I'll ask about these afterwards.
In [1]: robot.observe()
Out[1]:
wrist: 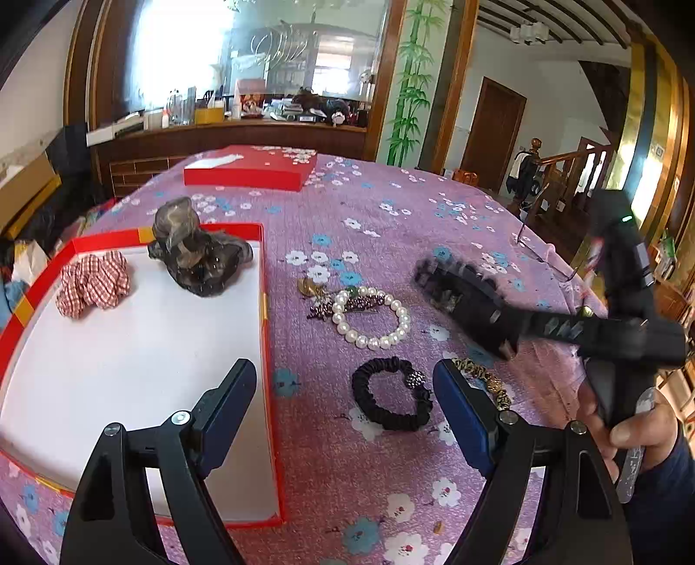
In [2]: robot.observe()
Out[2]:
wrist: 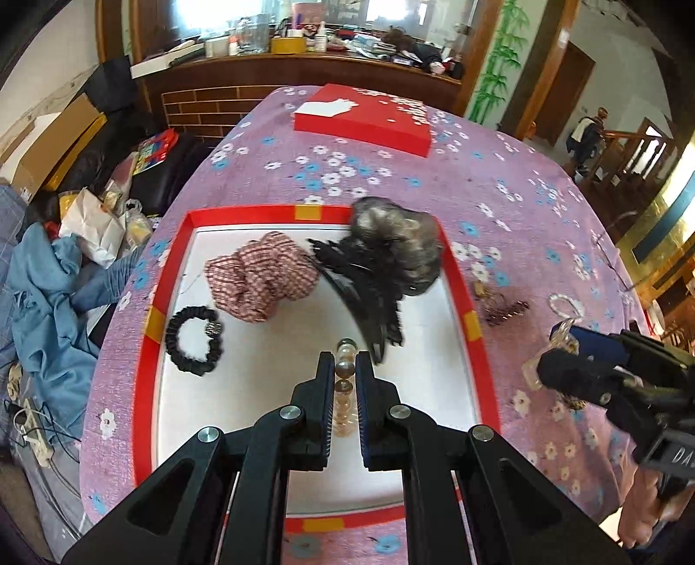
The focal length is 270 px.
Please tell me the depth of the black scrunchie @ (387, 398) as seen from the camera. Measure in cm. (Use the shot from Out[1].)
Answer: 16.9
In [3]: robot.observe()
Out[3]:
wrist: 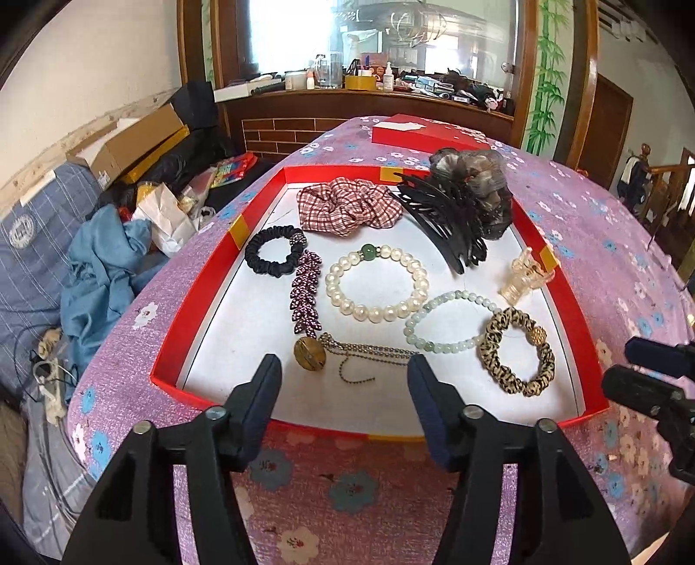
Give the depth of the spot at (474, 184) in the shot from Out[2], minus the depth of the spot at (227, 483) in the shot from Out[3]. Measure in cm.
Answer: 33.3
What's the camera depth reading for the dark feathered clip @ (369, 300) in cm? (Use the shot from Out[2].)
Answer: 19.7
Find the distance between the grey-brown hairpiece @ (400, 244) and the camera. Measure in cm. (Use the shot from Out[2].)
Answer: 19.3
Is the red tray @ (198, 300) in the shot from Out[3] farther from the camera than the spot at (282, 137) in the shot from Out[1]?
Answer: no
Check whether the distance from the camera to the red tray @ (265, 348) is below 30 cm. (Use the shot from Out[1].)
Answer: yes
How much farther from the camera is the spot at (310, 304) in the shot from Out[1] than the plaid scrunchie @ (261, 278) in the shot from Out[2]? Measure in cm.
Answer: 4.0
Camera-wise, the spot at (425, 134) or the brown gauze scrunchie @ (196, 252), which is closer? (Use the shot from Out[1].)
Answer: brown gauze scrunchie @ (196, 252)
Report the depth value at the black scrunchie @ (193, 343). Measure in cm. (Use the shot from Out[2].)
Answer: 18.7
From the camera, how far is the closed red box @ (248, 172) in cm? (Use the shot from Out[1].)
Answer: 41.5
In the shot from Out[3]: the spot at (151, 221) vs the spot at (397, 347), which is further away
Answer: spot at (151, 221)
